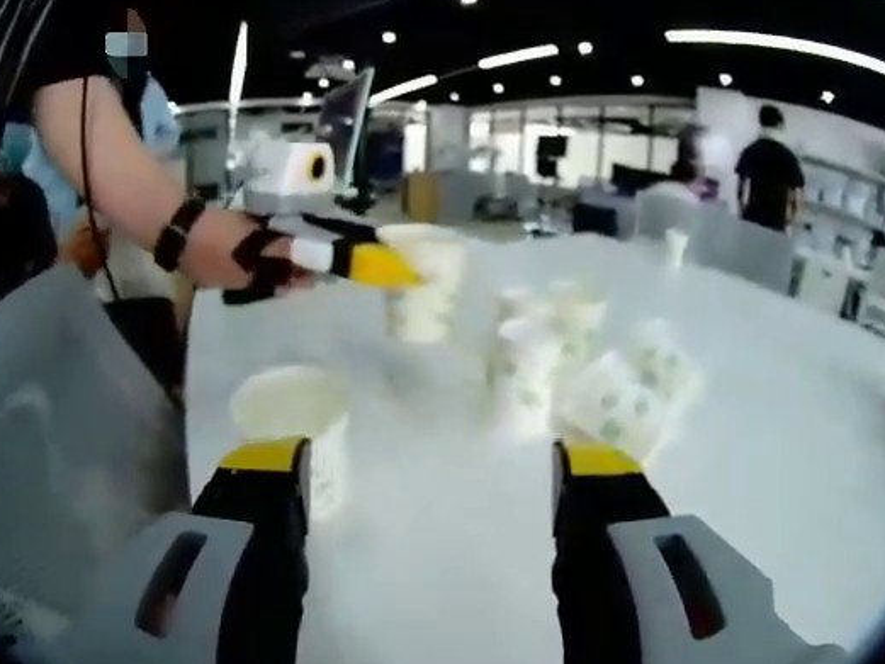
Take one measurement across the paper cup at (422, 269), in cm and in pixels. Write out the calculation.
Real span: about 9.4 cm
Opposite edges: (422, 225), (422, 342)
Span in pixels = 342 - 225 = 117 px
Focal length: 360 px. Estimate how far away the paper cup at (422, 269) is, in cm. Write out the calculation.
Distance = focal length * real span / span in pixels = 360 * 9.4 / 117 = 28.9 cm
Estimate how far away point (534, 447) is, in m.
0.26
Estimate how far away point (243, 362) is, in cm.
35.9
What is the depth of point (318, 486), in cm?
17.7
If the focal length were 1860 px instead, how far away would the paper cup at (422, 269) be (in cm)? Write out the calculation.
Distance = focal length * real span / span in pixels = 1860 * 9.4 / 117 = 149.4 cm
